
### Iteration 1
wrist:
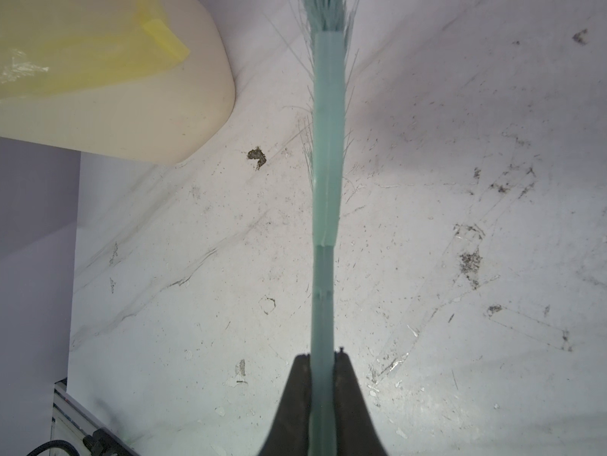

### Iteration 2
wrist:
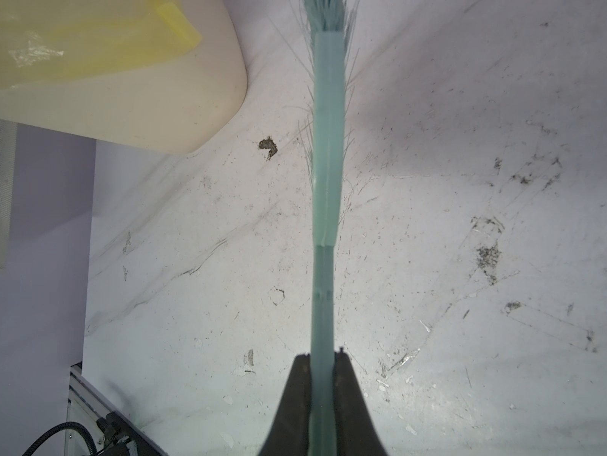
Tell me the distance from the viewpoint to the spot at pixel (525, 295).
178 mm
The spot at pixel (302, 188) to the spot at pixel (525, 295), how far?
216 mm
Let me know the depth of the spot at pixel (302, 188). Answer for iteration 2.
290 mm
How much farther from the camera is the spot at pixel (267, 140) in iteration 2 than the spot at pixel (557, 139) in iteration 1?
147 mm
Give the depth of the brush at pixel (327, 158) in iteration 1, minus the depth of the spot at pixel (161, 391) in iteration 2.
-342 mm
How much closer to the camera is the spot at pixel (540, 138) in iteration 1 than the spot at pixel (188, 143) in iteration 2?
193 mm
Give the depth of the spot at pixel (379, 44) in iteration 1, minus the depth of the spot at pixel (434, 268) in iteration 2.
32 mm
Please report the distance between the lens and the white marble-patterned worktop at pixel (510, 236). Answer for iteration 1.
186 mm
